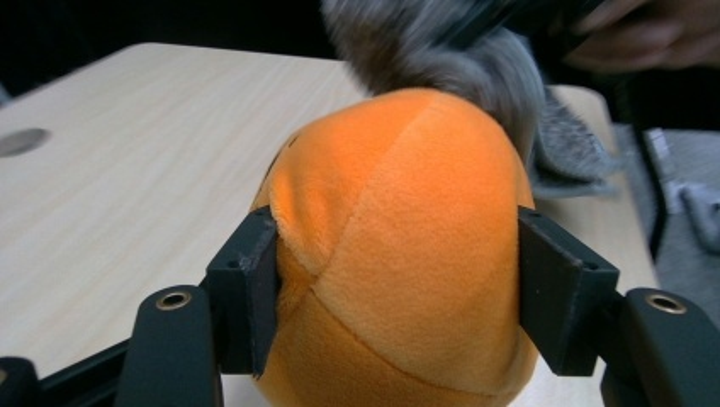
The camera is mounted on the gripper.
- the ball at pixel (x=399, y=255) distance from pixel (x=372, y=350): 1.9 cm
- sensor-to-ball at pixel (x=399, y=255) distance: 7.3 cm
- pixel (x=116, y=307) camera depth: 20.9 cm
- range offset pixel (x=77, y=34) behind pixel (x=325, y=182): 115.8 cm
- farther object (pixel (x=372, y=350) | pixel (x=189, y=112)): pixel (x=189, y=112)
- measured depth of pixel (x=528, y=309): 8.3 cm
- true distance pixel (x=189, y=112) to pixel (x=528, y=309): 37.4 cm
